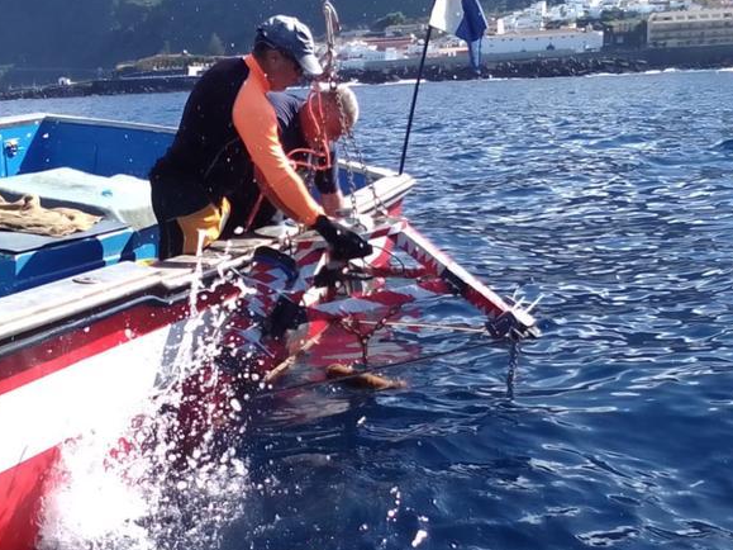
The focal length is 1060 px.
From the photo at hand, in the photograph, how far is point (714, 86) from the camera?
4956 cm

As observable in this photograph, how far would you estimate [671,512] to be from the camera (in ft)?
16.4

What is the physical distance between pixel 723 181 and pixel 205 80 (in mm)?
10455

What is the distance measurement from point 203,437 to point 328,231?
1287 mm

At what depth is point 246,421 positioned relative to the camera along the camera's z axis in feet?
20.0

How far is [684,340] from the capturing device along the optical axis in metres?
7.49

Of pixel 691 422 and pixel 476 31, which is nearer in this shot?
pixel 691 422

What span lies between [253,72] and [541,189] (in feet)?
32.4

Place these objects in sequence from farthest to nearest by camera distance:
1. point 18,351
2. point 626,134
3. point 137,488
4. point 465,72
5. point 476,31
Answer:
point 465,72
point 626,134
point 476,31
point 137,488
point 18,351

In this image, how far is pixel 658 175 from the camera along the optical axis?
627 inches

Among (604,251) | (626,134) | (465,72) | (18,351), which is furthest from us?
(465,72)

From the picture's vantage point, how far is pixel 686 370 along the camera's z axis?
686 centimetres

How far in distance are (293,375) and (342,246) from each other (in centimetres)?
156

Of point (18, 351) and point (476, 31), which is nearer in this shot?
point (18, 351)

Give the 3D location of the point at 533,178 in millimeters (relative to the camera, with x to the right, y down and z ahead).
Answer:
(2555, -1483, 16453)

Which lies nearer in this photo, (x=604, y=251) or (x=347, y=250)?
(x=347, y=250)

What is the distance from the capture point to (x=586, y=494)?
205 inches

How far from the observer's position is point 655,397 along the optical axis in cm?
645

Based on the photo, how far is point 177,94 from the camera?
7257cm

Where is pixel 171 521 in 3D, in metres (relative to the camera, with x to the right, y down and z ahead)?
(-0.91, 1.15, 4.92)

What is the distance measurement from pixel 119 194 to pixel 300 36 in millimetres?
1737

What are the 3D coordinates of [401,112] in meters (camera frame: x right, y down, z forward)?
(1.26, -5.84, 38.32)

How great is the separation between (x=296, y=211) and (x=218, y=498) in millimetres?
1523
